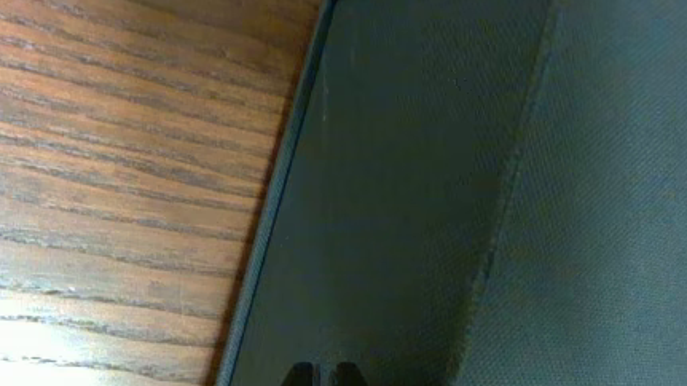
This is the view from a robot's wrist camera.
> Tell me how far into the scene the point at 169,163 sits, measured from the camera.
0.143 metres
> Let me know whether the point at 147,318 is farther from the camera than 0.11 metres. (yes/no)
yes
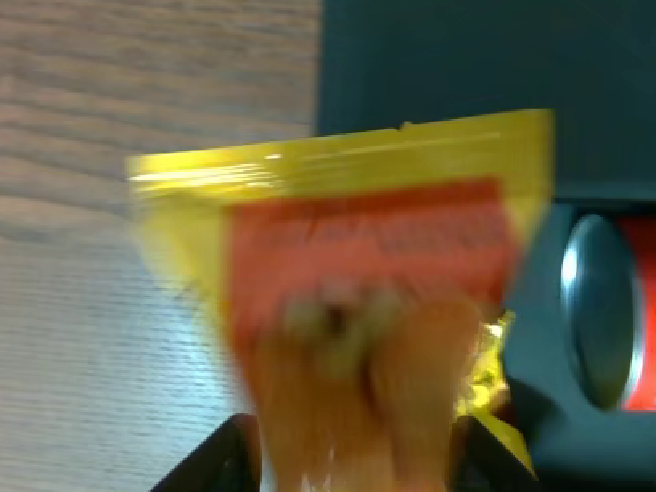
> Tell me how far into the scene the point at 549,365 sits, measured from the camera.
0.224 metres
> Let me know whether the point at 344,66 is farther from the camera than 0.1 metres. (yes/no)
yes
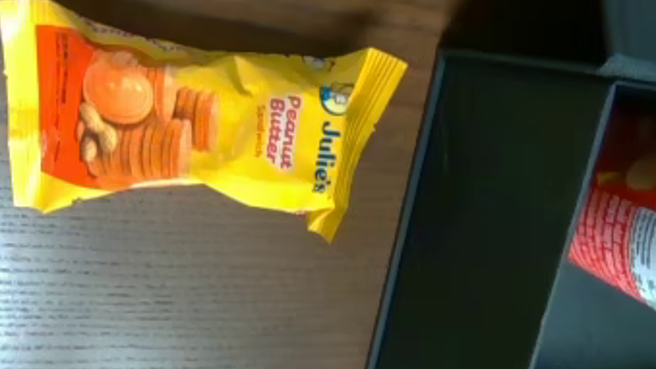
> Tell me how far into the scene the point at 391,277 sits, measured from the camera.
0.260 metres
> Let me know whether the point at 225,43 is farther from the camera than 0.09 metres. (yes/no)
yes
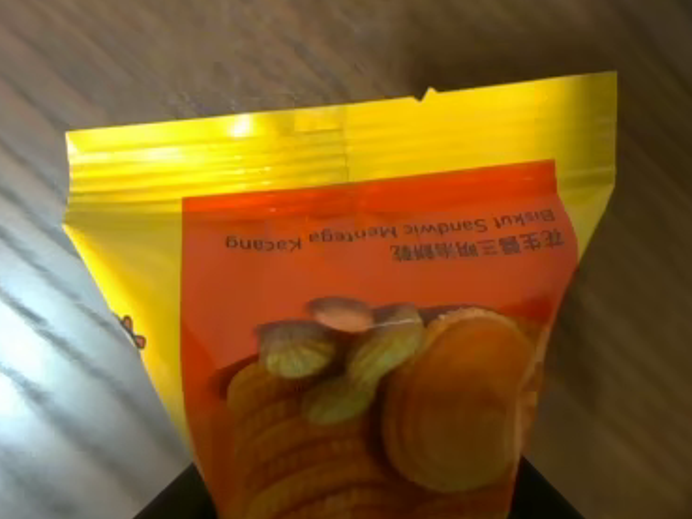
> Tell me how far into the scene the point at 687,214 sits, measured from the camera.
0.163 metres
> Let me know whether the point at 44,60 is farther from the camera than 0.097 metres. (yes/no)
yes
